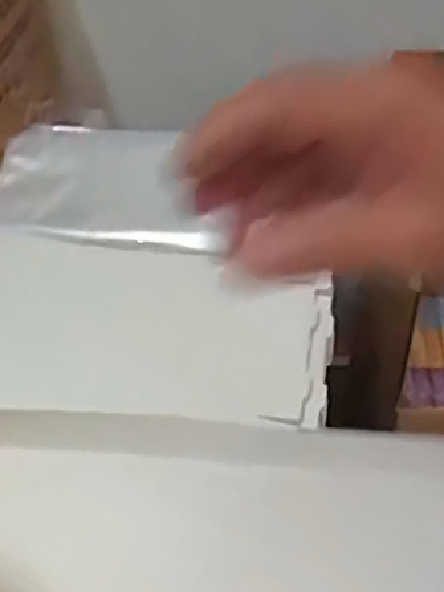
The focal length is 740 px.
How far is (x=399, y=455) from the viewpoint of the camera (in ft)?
1.279

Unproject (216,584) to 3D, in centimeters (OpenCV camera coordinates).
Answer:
(-0.3, 14.3, 35.1)

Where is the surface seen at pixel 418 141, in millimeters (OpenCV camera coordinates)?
(68, -52, 262)

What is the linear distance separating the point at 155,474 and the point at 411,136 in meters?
0.199

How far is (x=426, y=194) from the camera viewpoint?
0.835 feet

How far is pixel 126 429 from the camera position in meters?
0.363

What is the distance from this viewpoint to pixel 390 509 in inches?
14.89

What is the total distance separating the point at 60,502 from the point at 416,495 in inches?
7.33

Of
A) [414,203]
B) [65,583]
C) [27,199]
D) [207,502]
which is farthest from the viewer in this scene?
[27,199]

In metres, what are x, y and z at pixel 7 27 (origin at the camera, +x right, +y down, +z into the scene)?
(-0.192, -0.237, 0.744)

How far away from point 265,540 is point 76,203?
0.390m

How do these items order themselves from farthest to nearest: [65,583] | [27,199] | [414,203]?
[27,199], [65,583], [414,203]

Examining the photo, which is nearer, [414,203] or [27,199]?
[414,203]

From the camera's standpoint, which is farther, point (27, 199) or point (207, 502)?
point (27, 199)

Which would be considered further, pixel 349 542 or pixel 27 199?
pixel 27 199

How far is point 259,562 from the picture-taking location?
359mm

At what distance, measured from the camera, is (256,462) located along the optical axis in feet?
1.221

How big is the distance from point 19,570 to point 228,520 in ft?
0.338

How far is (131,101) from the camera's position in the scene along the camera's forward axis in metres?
0.979

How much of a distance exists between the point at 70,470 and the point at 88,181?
38.0cm

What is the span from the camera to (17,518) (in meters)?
0.330

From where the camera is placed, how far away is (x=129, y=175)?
688 mm
